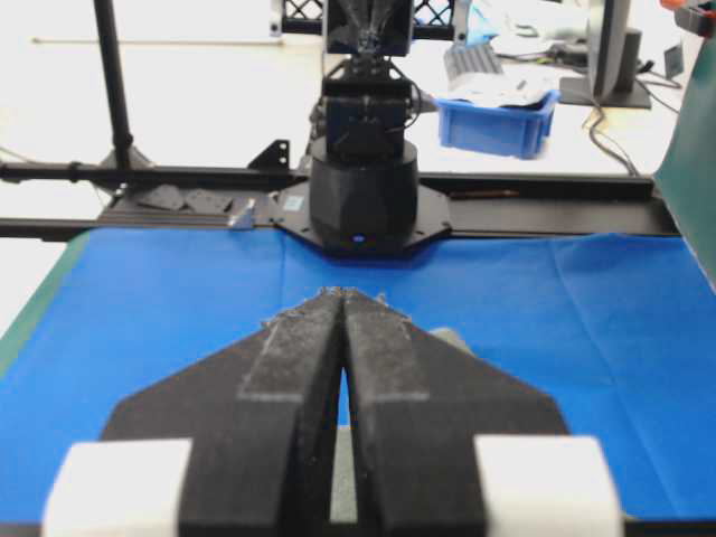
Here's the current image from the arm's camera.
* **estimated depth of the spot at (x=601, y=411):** 560 millimetres
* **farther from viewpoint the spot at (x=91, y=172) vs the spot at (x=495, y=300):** the spot at (x=91, y=172)
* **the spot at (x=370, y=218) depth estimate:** 705 millimetres
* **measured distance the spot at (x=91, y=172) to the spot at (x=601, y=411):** 633 millimetres
